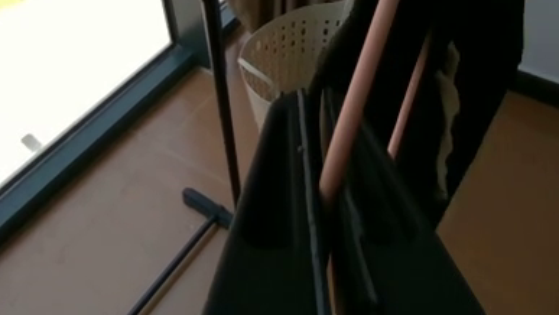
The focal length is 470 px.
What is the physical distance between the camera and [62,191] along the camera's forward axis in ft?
4.714

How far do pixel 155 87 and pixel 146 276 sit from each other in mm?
667

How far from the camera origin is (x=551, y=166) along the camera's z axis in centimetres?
142.8

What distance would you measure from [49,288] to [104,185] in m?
0.331

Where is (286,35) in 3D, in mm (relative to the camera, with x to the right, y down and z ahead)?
(21, -375, 1415)

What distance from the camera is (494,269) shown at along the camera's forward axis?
4.073 feet

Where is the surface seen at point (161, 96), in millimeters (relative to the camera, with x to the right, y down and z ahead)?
(-421, -220, 1656)

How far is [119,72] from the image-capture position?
1605mm

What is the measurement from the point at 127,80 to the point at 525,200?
4.362 feet

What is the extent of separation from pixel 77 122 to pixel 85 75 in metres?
0.152

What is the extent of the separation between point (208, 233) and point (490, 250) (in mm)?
763

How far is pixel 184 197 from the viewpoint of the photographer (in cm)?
138.0

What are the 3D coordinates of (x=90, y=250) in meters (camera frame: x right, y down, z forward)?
(-0.521, 0.255, 1.309)

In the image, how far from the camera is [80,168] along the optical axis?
1466mm

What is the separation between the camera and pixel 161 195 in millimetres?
1416

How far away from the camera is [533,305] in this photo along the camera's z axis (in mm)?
1182

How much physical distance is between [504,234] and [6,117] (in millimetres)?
1438

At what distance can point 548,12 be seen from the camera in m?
1.356
